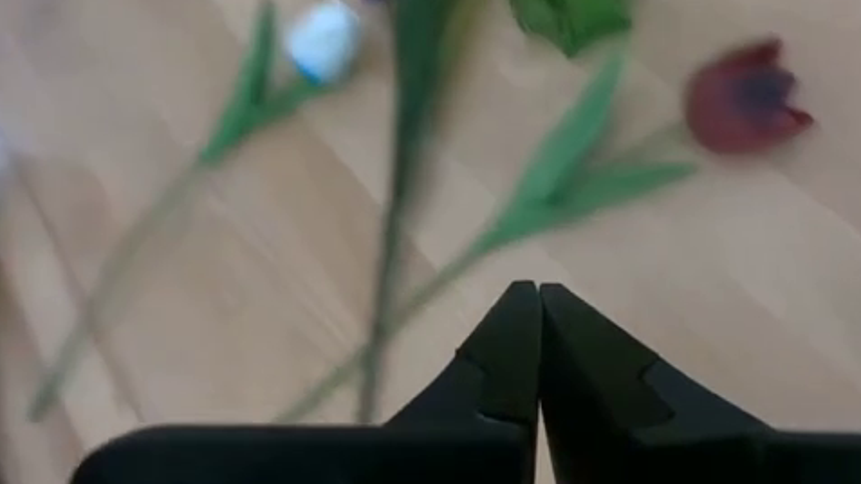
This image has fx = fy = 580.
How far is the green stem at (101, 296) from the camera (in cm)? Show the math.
True size ≈ 18.5 cm
Opposite edges: (30, 405), (188, 165)
Size in the image = √((188 - 30)² + (405 - 165)²) = 287 px
Distance = focal length × true size / size in the image = 580 × 18.5 / 287 = 37.4 cm
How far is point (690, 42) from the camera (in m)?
0.268
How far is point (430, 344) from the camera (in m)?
0.281
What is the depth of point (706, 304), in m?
0.242
